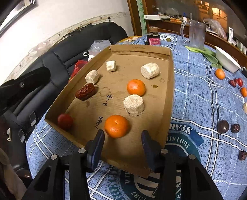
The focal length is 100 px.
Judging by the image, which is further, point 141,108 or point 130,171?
point 141,108

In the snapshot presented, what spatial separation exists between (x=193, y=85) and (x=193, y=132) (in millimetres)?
117

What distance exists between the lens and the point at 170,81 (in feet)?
0.572

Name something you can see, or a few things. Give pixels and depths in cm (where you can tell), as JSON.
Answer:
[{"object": "clear jug", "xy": [196, 34]}, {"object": "white bowl", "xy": [227, 61]}, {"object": "pale cylinder", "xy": [133, 105], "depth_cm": 14.4}, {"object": "cardboard tray", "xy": [169, 86]}, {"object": "blue checked tablecloth", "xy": [195, 99], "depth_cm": 15.9}]

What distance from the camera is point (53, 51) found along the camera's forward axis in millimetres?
699

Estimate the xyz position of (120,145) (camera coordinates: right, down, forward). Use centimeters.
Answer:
(-0.4, 6.6, 13.0)

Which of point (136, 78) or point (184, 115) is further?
point (136, 78)

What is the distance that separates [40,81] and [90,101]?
4.99 inches

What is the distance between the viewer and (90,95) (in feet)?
0.648

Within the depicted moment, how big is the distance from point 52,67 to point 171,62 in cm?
97.4

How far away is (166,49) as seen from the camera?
0.239 m

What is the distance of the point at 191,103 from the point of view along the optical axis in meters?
0.156

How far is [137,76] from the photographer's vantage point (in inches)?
8.69

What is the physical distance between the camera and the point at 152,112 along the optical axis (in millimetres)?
157

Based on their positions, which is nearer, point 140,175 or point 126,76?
point 140,175

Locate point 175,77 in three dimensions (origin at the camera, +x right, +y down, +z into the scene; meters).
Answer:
(0.125, -0.055, 0.206)

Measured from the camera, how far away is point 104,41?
2.261ft

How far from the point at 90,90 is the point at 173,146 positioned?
18.1 cm
